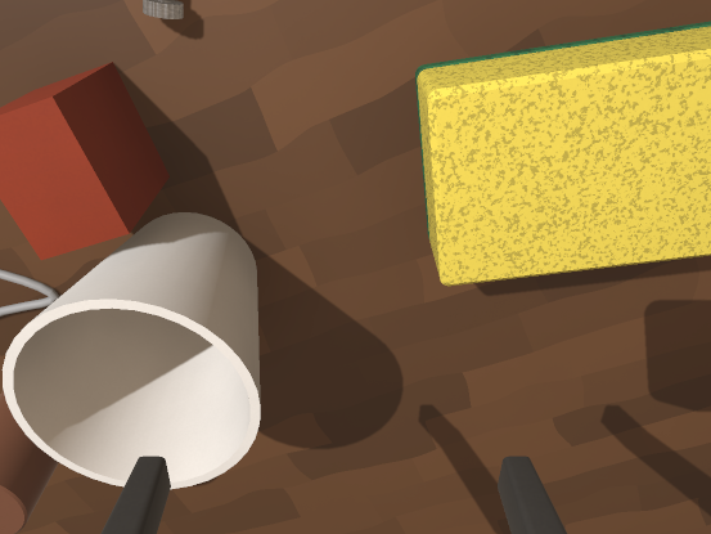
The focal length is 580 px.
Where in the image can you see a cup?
(144,362)

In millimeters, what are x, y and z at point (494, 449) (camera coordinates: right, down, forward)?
(68, 90, 287)

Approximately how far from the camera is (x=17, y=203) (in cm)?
16.5

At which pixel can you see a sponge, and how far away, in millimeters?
(586, 153), 171 millimeters

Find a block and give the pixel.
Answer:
[70,161]

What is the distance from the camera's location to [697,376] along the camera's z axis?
0.264 m

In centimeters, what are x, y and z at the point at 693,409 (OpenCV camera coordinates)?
(15.7, 6.6, 27.4)

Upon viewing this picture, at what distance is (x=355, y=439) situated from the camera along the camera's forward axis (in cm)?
28.2

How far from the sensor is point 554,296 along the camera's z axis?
241 millimetres

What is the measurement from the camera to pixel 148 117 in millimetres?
199

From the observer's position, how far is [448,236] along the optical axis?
184 mm

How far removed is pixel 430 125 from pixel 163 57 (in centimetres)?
9.3

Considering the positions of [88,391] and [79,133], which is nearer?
[79,133]

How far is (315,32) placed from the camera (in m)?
0.186

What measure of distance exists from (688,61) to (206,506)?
290 mm

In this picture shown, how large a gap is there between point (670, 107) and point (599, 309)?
102 mm

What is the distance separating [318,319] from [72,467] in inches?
4.19

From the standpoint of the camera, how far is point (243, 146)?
8.08 inches
